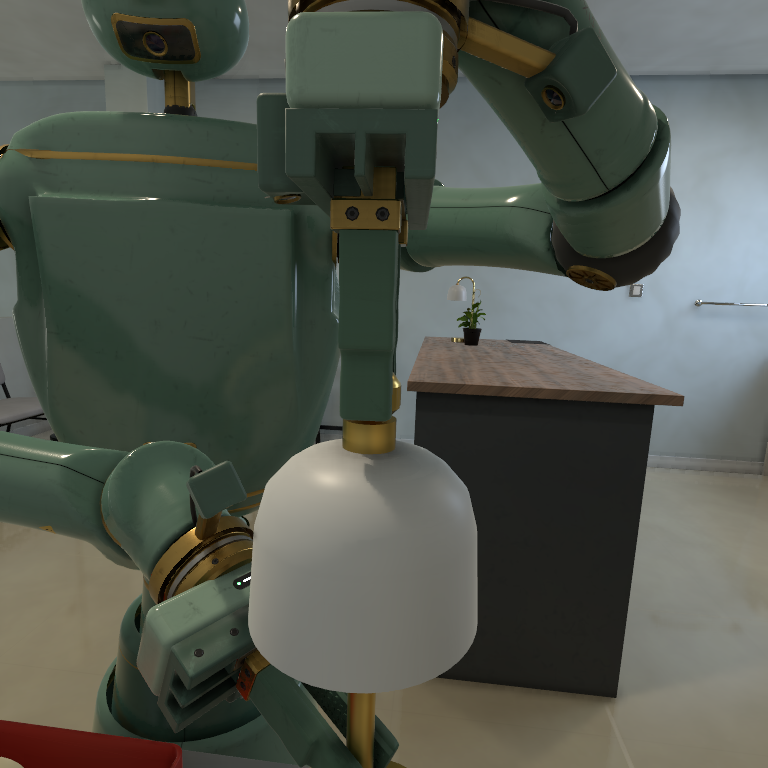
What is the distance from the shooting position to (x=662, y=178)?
0.30m

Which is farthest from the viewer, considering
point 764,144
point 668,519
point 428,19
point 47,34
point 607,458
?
point 764,144

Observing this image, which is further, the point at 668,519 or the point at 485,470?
the point at 668,519

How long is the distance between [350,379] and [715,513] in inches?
128.71

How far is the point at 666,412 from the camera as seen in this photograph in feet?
11.42

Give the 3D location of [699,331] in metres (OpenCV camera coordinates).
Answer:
(2.161, -0.360, 3.370)

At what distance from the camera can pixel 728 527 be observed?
2.59m

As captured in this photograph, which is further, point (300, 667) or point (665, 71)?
point (665, 71)

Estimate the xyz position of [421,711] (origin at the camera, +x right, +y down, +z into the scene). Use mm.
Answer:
(103, 901, 1354)

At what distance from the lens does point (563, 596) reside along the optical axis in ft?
4.57

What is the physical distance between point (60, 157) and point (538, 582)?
1.42 m

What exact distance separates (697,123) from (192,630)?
4.03 metres

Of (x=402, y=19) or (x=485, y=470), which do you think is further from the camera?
(x=485, y=470)

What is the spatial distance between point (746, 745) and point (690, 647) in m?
0.38

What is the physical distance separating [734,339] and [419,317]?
2.15m

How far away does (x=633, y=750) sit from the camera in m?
1.26

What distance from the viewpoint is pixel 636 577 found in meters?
2.07

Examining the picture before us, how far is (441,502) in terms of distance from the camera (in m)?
0.20

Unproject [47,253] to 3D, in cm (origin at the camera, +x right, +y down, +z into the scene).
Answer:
(-36.3, -14.1, 53.1)

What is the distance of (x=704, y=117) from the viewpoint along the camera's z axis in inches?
124.38

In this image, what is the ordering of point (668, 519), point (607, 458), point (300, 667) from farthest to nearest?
point (668, 519) → point (607, 458) → point (300, 667)

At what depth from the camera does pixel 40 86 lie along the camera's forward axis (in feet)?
11.77

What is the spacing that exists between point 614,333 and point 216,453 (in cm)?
340.7
